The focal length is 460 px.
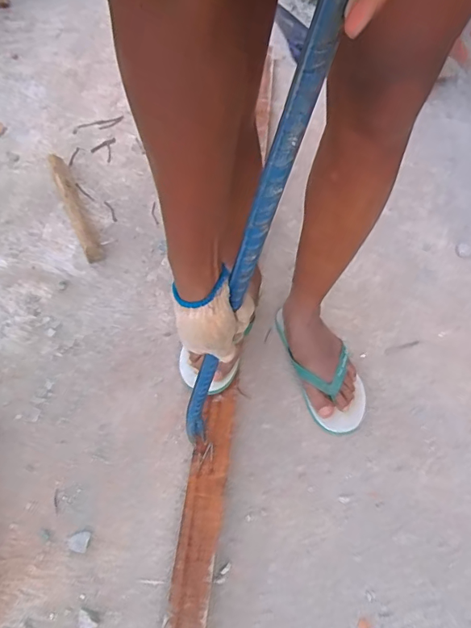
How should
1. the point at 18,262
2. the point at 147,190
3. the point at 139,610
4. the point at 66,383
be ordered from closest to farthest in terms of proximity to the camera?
the point at 139,610, the point at 66,383, the point at 18,262, the point at 147,190

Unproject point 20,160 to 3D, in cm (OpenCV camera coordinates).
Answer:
(-52.9, -37.8, 112.4)

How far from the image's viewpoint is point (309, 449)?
2.481ft

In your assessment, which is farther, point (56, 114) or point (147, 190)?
point (56, 114)

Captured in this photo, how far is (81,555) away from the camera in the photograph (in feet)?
2.165

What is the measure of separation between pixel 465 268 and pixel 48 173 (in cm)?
100.1

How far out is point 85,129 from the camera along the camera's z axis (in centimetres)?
123.1

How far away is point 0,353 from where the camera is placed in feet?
2.611

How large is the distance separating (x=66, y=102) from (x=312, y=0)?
94.9 cm

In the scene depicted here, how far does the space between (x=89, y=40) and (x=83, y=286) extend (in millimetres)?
1011

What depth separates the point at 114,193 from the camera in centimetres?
107.9

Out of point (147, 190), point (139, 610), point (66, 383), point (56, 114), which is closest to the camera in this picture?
point (139, 610)

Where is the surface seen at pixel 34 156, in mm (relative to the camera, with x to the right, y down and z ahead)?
(-499, -391, 1133)

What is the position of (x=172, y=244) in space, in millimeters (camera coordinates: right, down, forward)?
(-62, -68, 449)

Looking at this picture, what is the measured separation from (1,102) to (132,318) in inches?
33.54

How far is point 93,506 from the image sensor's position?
70.5cm

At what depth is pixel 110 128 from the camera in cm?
124.1

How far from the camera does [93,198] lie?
106.3 centimetres

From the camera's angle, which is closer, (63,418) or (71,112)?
(63,418)

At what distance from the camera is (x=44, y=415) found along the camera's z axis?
0.763m

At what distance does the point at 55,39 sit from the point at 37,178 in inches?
27.81

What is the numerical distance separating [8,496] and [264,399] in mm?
427

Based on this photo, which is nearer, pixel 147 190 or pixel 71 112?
pixel 147 190
